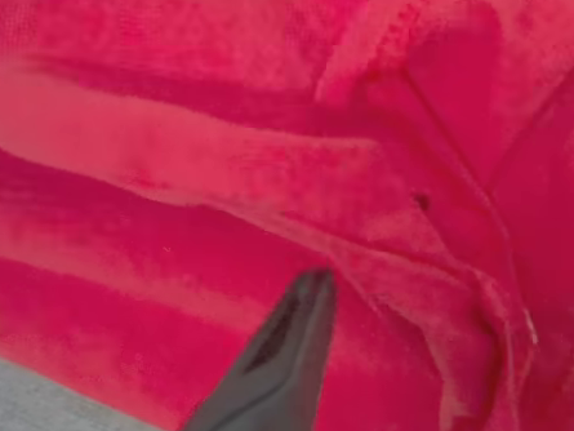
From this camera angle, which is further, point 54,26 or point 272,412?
point 54,26

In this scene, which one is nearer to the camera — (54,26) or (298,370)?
(298,370)

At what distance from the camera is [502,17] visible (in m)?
0.101

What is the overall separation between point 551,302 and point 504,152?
0.029m

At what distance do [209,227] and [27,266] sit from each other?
0.160ft

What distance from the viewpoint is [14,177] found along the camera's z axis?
0.518 feet

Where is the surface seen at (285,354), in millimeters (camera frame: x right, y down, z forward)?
(0, 19, 90)

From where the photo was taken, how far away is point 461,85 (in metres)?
0.109

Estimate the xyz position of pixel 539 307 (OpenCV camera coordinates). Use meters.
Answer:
(0.045, 0.017, 0.111)

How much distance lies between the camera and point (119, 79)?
134mm

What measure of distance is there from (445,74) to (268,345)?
0.055 metres

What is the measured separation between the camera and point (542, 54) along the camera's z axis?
99mm

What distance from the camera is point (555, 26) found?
0.098 metres

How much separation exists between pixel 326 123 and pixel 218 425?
0.059 metres

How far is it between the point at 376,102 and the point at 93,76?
57 millimetres

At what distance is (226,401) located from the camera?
0.083 m

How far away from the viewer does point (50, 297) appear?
163 mm

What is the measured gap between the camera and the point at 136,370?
154 millimetres

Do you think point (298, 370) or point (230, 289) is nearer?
point (298, 370)

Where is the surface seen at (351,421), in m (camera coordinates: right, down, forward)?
(0.013, 0.041, 0.131)

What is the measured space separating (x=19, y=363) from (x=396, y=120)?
0.360ft
